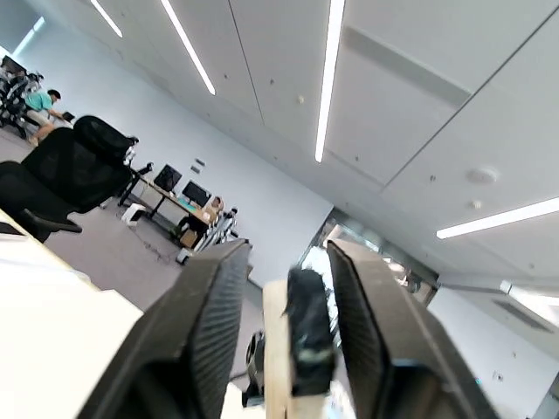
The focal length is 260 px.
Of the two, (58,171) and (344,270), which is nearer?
(344,270)

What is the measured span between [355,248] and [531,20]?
201.8 centimetres

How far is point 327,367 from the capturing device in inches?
3.34

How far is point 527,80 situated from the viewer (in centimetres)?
154.6

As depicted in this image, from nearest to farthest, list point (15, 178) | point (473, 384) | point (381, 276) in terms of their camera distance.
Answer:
point (473, 384)
point (381, 276)
point (15, 178)

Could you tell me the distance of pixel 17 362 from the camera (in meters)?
0.349

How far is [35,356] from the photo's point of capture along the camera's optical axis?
37.7cm

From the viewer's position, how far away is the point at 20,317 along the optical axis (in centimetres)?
42.1

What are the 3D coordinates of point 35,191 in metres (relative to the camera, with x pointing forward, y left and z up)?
(1.180, 1.119, 0.165)

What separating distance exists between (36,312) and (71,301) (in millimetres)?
86

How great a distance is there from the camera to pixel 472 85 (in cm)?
176.0

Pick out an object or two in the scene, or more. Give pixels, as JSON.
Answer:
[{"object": "capped leg", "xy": [275, 384]}]

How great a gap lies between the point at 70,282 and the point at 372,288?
29.02 inches

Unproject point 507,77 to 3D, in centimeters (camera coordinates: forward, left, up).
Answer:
(160.0, -135.8, 92.5)

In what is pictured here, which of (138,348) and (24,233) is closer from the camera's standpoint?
(138,348)

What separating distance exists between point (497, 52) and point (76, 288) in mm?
2248

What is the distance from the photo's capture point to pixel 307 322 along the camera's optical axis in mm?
84

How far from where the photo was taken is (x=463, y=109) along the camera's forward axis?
1951 millimetres
